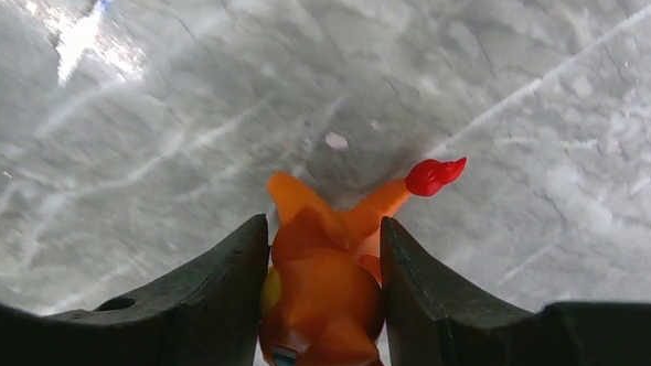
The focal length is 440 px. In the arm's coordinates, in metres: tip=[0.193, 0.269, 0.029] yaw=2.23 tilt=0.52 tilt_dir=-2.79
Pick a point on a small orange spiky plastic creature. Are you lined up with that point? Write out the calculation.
Small orange spiky plastic creature: at (322, 309)
Where the gripper would land: (323, 227)
Offset right in the image ≈ -0.005 m
Offset up in the image ≈ -0.005 m
Image right, in the arm's axes = (cos(yaw), sin(yaw)) = (cos(2.23), sin(2.23)) = (-0.612, 0.790)
Image up, in the arm's axes = (-sin(yaw), cos(yaw)) = (-0.790, -0.612)
Move = offset right * image right + offset up * image up = -0.005 * (-0.612, 0.790) + (-0.005) * (-0.790, -0.612) = (0.007, -0.001) m
Goal = tip + move = (0.193, 0.269) + (0.007, -0.001) = (0.200, 0.268) m
Length of the move = sqrt(0.007^2 + (-0.001)^2) = 0.007 m
Lined up (within 0.02 m)? 0.007 < 0.02, so yes
